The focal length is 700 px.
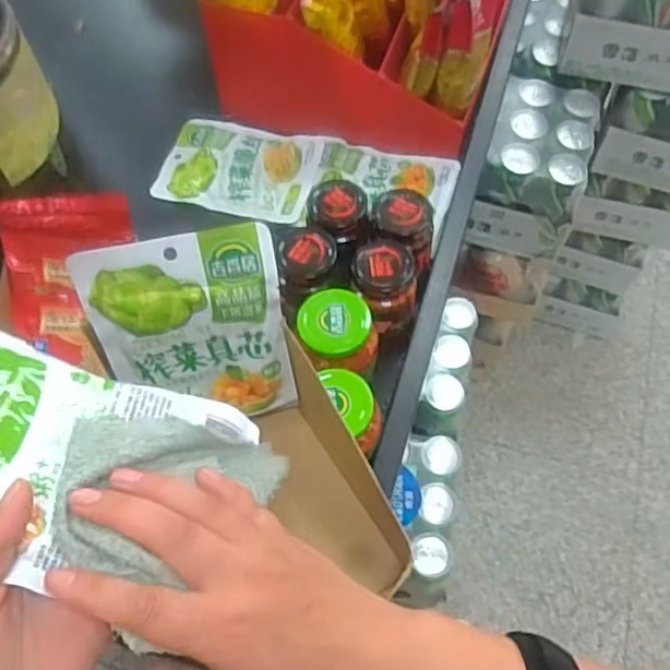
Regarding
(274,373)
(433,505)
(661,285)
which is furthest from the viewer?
(661,285)

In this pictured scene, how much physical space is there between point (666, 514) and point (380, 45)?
1072mm

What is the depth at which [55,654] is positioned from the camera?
0.316m

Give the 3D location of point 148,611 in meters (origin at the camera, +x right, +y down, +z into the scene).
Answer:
(-0.081, 0.121, 0.307)

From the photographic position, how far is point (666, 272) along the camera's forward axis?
62.14 inches

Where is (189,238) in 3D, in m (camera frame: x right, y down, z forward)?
(-0.094, -0.062, 0.453)

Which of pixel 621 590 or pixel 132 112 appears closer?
pixel 132 112

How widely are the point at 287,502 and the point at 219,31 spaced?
50.2 centimetres

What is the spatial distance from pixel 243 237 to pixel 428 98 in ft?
1.235

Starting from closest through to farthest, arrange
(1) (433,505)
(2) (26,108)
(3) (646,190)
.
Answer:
(2) (26,108) < (1) (433,505) < (3) (646,190)

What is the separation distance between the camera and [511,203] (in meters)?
0.965

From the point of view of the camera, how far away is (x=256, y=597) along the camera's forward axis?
0.320 meters

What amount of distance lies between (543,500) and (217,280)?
1.093 m

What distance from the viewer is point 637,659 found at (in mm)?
1196

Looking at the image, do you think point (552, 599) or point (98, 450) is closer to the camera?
point (98, 450)

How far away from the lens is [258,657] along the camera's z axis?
12.20 inches

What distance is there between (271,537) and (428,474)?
60.1 centimetres

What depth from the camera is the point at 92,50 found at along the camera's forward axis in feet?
3.043

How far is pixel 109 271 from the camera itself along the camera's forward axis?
1.498ft

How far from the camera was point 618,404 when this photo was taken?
4.764ft

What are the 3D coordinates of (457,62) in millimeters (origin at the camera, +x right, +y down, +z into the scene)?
(124, -274, 703)

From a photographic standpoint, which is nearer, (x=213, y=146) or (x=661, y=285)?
(x=213, y=146)

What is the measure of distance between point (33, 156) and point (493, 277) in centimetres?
70.2
